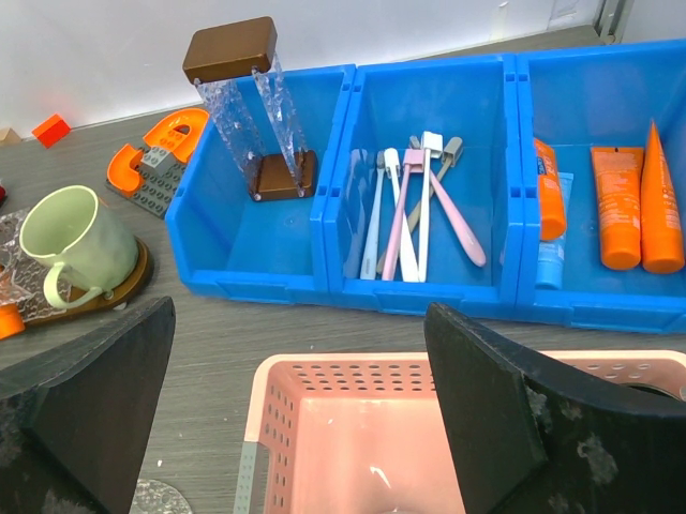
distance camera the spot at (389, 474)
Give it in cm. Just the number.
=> 37.0
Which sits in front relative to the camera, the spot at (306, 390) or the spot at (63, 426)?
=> spot at (63, 426)
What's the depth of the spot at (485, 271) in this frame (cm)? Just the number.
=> 45.5
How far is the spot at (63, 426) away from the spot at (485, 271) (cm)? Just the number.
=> 41.9
